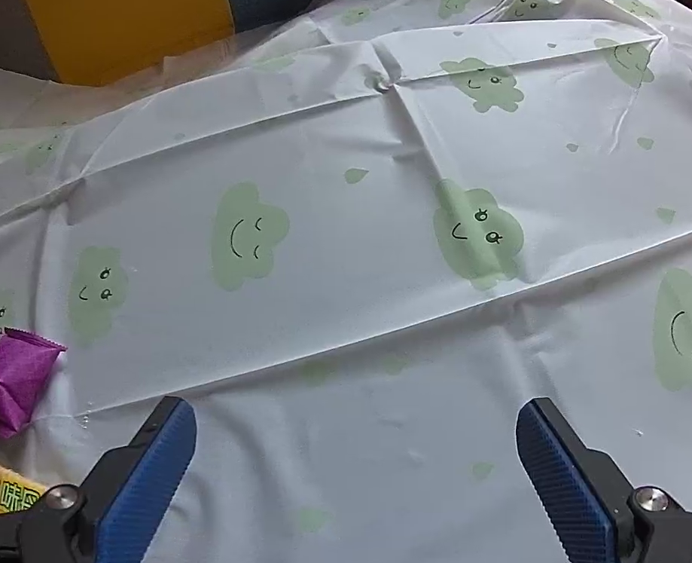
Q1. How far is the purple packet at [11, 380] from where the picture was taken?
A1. Roughly 0.193 m.

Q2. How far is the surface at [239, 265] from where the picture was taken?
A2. Roughly 0.238 m.

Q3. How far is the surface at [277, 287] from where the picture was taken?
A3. Roughly 0.228 m.

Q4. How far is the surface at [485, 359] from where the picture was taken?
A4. Roughly 0.195 m.

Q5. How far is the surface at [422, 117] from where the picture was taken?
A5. Roughly 0.271 m.

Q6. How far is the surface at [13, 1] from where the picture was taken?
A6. Roughly 0.573 m.

